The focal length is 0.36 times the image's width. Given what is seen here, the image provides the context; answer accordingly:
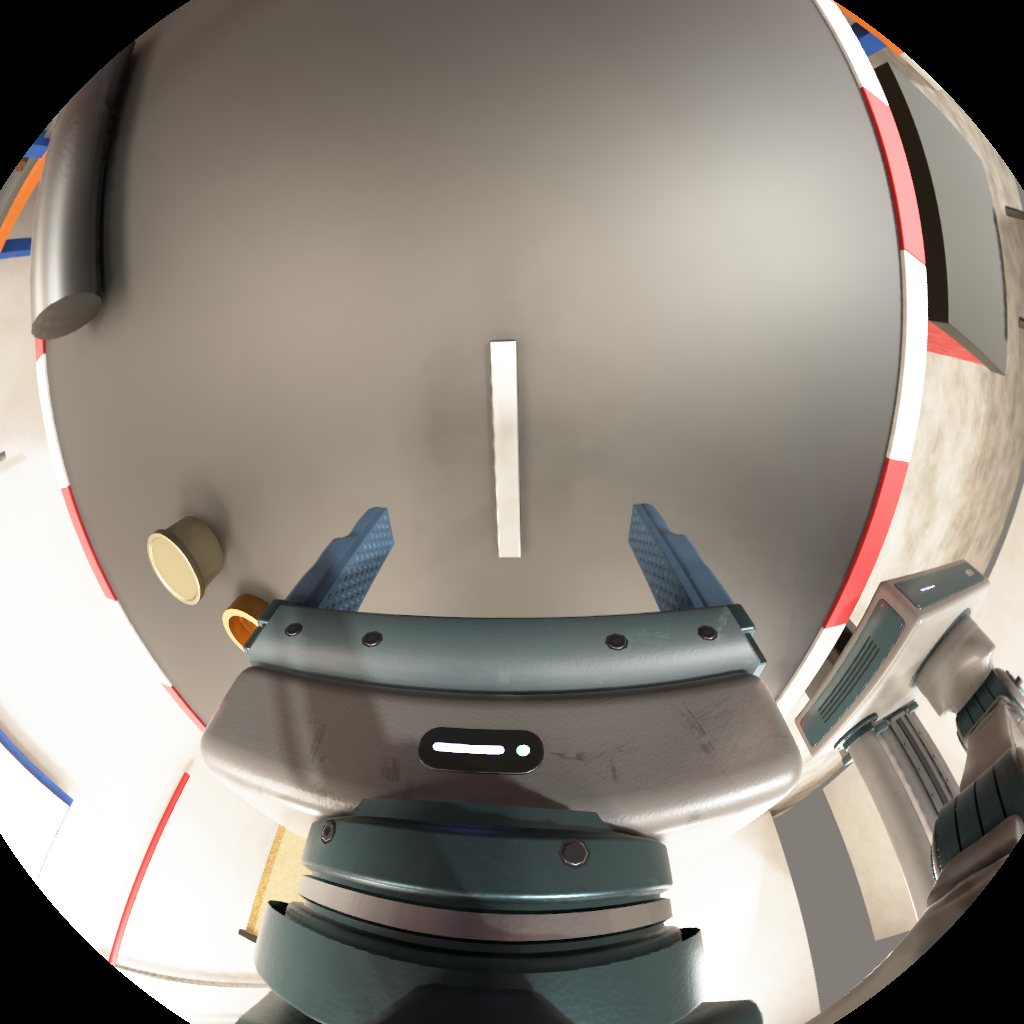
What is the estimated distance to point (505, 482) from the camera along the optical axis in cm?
25.3

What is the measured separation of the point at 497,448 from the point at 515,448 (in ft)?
0.040

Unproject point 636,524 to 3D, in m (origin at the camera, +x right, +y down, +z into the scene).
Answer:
(0.054, 0.005, 0.151)

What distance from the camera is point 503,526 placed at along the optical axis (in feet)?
0.880

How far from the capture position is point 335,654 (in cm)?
6.5

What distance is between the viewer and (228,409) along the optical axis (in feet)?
0.775

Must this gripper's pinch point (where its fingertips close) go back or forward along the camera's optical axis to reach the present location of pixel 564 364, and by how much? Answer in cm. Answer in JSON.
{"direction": "forward", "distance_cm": 6.1}

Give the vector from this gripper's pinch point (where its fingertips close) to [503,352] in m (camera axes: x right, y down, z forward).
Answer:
(-0.004, -0.106, 0.051)

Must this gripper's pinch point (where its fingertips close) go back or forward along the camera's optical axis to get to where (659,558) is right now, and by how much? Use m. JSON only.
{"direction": "back", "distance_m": 0.040}

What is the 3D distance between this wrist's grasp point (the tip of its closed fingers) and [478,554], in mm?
131

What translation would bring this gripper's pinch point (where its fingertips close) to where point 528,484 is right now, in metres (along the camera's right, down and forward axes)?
(0.013, -0.026, 0.098)

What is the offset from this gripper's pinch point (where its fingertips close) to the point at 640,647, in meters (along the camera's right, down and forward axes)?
(0.027, 0.021, -0.098)

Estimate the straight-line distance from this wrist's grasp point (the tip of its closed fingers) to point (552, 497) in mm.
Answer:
108

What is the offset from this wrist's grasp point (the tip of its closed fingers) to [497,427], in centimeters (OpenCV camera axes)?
(-0.8, -6.2, 7.3)

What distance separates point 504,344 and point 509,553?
152 millimetres

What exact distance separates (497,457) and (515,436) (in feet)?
0.063

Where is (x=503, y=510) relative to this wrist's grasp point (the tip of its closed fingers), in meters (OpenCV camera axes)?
(-0.005, -0.007, 0.099)

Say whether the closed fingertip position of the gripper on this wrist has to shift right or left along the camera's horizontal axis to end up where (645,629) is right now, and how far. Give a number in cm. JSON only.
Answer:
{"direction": "right", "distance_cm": 2.9}

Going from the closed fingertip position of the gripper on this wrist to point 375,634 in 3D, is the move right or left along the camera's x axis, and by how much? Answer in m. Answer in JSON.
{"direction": "left", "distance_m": 0.028}

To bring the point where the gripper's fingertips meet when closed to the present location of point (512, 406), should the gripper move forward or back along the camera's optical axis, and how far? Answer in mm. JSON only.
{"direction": "forward", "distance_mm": 66}
